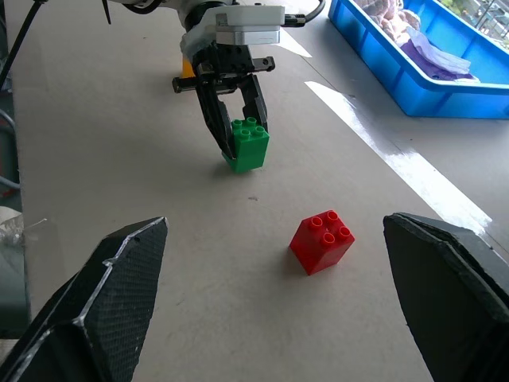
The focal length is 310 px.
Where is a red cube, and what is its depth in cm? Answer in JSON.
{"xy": [322, 239], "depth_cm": 22.2}
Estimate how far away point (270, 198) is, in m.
0.288
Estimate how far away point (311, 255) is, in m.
0.235
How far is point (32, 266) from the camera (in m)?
0.209
